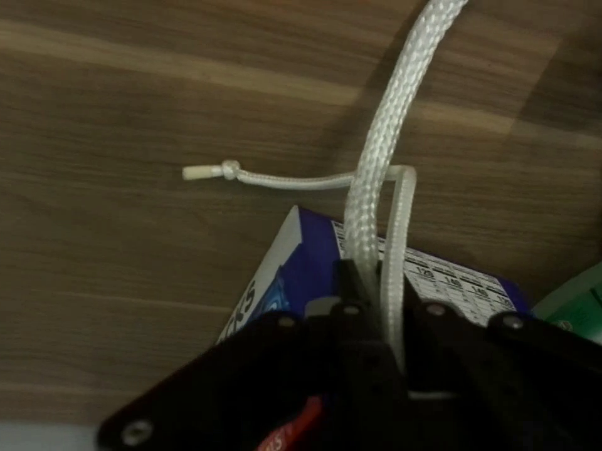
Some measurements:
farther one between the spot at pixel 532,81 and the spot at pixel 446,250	spot at pixel 446,250
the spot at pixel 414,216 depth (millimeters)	282
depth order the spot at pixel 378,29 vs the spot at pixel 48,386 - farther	spot at pixel 48,386
